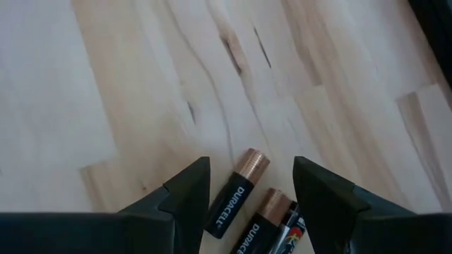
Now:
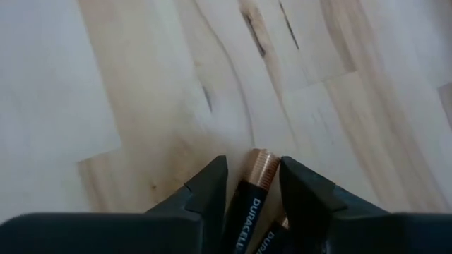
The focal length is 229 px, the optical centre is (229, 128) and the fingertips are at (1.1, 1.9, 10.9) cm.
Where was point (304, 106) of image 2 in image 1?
[275, 115]
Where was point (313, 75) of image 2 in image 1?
[284, 89]
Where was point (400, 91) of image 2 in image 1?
[362, 101]
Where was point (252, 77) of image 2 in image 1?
[230, 92]
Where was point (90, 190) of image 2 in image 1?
[90, 192]
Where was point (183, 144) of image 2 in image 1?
[170, 151]
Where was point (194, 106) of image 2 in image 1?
[180, 119]
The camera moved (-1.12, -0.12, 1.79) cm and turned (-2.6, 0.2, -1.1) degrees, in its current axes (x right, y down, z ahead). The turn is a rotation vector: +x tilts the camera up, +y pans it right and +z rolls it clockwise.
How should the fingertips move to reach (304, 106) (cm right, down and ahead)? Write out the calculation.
Match in image 1: (275, 115)
Lens distortion: small
Corrected for the turn = (275, 115) rotated by (2.6, -0.2, 1.1) degrees = (275, 105)
Disparity in x = 275 − 304 = -29 px
Pixels from centre = 275 − 229 = 46 px
Depth = (focal length × move right − pixels from centre × move ahead) / disparity = (229 × (-1.12) − 46 × 1.79) / (-29) = (-256.48 − 82.34) / (-29) = -338.82 / (-29) = 11.7 cm
Right of the camera = (x − centre x) × depth / focal length = (304 − 229) × 11.7 / 229 = 3.8 cm
Down from the camera = (y − centre y) × depth / focal length = (106 − 128) × 11.7 / 229 = -1.1 cm
Offset = (right, down, depth) − fingertips = (3.8, -1.1, 11.7) − (1.1, 1.9, 10.9) = (2.7, -3.0, 0.8) cm
Between the fingers? no
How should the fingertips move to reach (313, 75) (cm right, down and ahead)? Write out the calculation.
Match in image 1: (284, 89)
Lens distortion: small
Corrected for the turn = (284, 89) rotated by (2.6, -0.2, 1.1) degrees = (284, 79)
Disparity in x = 284 − 313 = -29 px
Pixels from centre = 284 − 229 = 55 px
Depth = (focal length × move right − pixels from centre × move ahead) / disparity = (229 × (-1.12) − 55 × 1.79) / (-29) = (-256.48 − 98.45) / (-29) = -354.93 / (-29) = 12.2 cm
Right of the camera = (x − centre x) × depth / focal length = (313 − 229) × 12.2 / 229 = 4.5 cm
Down from the camera = (y − centre y) × depth / focal length = (75 − 128) × 12.2 / 229 = -2.8 cm
Offset = (right, down, depth) − fingertips = (4.5, -2.8, 12.2) − (1.1, 1.9, 10.9) = (3.4, -4.7, 1.3) cm
Between the fingers? no
